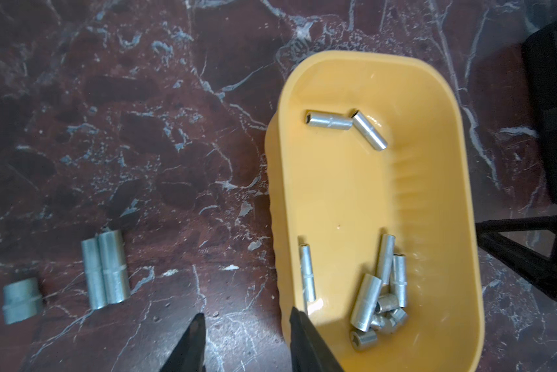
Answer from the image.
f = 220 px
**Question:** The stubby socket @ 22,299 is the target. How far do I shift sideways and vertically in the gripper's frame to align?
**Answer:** left 145mm and down 31mm

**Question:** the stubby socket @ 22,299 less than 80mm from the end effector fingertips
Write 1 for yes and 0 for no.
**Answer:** 0

